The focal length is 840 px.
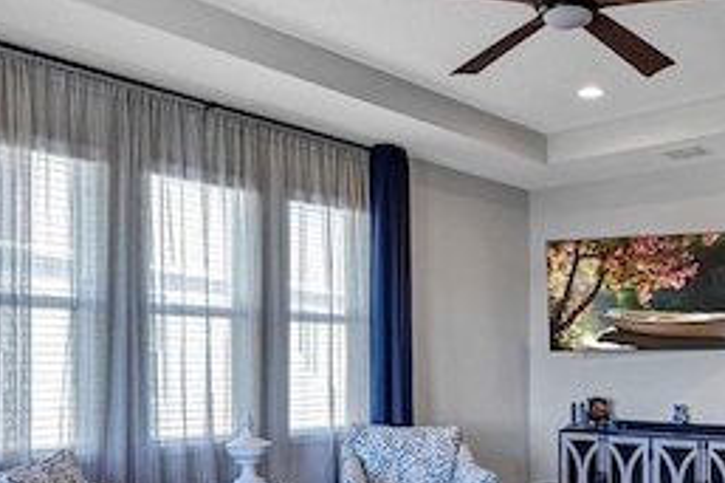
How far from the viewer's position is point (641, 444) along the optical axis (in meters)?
5.17

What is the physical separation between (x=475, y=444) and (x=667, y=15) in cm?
330

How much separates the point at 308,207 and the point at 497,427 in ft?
7.26

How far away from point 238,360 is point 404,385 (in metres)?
1.12

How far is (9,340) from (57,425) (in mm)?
429

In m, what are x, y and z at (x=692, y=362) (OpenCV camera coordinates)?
(2.26, 0.81, 5.42)

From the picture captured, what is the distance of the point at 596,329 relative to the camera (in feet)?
18.8

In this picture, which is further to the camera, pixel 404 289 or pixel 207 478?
pixel 404 289

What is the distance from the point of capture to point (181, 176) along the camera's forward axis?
15.0 feet

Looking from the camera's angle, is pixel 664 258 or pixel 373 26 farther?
pixel 664 258

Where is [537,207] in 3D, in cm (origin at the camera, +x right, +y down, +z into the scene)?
(137, -26, 647)

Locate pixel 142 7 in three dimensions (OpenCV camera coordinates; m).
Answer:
(-0.83, -0.90, 3.76)

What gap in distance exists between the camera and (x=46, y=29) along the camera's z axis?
3886mm

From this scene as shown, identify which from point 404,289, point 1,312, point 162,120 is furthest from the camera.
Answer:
point 404,289

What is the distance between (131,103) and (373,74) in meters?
1.18

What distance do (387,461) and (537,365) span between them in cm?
197

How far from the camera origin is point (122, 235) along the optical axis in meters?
4.28

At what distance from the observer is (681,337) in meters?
5.31

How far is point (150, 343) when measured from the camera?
4323 mm

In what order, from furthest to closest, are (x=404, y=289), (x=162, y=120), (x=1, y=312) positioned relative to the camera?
(x=404, y=289), (x=162, y=120), (x=1, y=312)

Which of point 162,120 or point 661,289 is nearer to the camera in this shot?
point 162,120

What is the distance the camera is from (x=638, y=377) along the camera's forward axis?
5.67 meters

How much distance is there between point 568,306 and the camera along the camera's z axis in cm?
595
